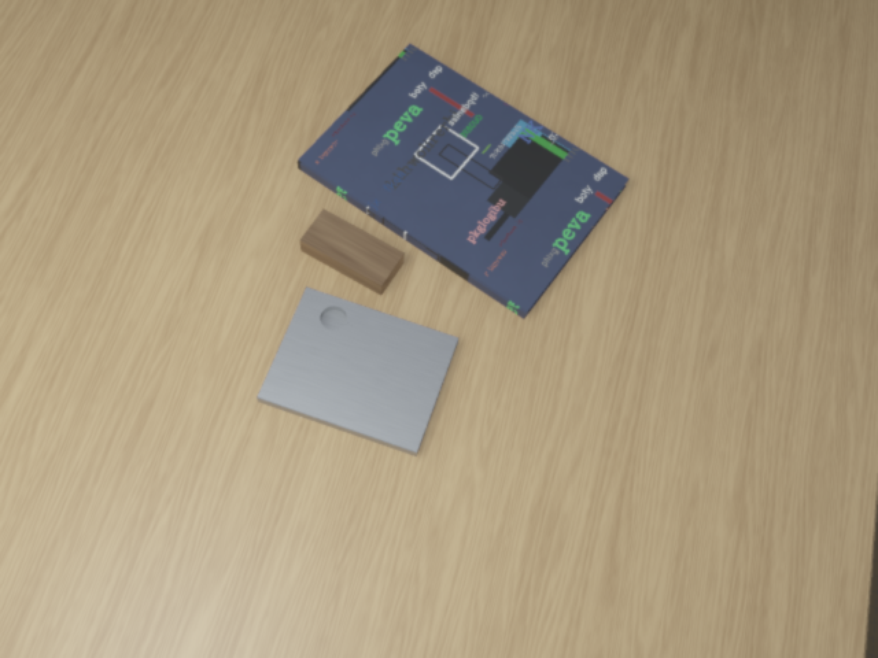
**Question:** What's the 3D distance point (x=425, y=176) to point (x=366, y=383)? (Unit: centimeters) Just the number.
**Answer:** 16.6

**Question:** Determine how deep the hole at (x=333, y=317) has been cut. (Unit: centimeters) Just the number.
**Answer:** 0.6

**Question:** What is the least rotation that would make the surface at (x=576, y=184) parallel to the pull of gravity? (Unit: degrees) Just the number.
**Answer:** 90

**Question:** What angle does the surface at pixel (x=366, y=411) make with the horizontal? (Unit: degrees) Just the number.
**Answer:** 0

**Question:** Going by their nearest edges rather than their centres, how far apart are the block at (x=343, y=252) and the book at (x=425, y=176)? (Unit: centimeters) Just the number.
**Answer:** 1.6

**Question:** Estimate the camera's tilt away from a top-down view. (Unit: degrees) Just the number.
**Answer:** 25

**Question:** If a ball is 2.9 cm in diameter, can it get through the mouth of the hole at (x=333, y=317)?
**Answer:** No

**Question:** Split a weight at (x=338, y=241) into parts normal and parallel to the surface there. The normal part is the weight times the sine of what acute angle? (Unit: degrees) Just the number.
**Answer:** 90

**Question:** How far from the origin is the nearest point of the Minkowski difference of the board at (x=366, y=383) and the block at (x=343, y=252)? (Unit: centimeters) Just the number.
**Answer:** 1.5

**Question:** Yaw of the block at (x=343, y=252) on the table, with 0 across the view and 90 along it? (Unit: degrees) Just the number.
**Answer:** 30

